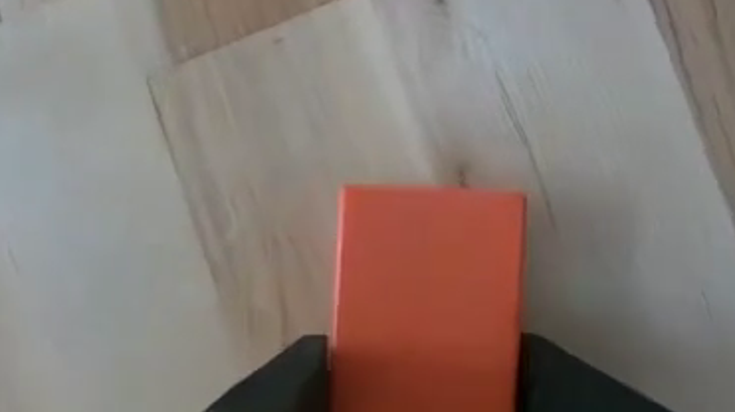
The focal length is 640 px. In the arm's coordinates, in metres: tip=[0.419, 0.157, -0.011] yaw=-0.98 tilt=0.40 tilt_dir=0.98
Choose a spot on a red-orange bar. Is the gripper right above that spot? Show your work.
Red-orange bar: at (424, 381)
Where the gripper would land: (432, 369)
Error right in the picture: about -0.001 m
Error up in the picture: about 0.001 m
Picture right, in the arm's axes = (cos(yaw), sin(yaw)) = (cos(-0.98), sin(-0.98)) = (0.557, -0.830)
Picture up, in the arm's axes = (-sin(yaw), cos(yaw)) = (0.830, 0.557)
Move = error right * picture right + error up * picture up = -0.001 * (0.557, -0.830) + 0.001 * (0.830, 0.557) = (0.000, 0.001) m
Target = tip + move = (0.419, 0.157) + (0.000, 0.001) = (0.419, 0.158) m
Distance to move = sqrt(0.000^2 + 0.001^2) = 0.001 m
Lined up (within 0.02 m)? 0.001 < 0.02, so yes
